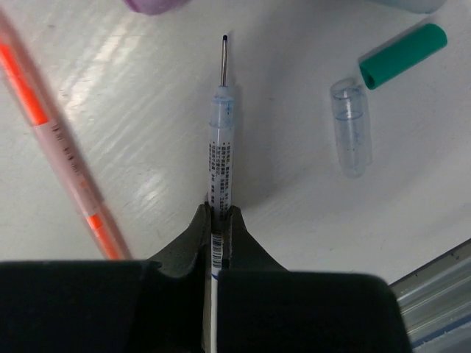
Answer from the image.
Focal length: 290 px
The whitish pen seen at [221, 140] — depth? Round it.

Depth: 12 centimeters.

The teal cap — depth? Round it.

Depth: 12 centimeters.

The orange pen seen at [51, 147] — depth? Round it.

Depth: 13 centimeters.

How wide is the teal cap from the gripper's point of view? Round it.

Something like 1 centimeter.

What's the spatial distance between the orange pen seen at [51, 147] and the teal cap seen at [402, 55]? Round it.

Roughly 15 centimeters.

